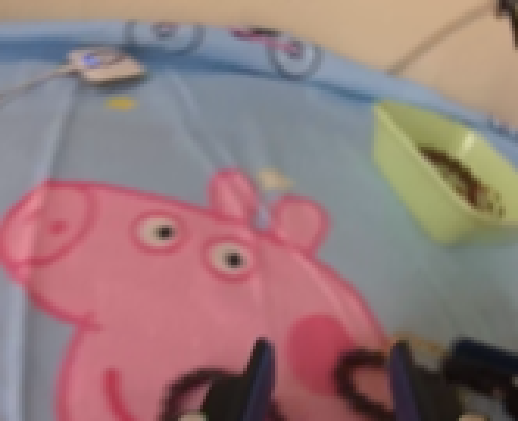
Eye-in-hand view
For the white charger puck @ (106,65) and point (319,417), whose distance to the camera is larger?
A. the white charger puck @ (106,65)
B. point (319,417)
A
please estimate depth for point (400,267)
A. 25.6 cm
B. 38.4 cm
A
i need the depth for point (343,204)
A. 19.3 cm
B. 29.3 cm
B
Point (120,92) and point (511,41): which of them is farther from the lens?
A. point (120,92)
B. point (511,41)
B
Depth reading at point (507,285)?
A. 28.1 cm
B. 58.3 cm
A
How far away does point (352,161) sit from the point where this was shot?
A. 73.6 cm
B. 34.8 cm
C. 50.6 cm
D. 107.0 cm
B
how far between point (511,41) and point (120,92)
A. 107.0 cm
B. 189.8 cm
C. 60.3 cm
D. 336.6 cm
C
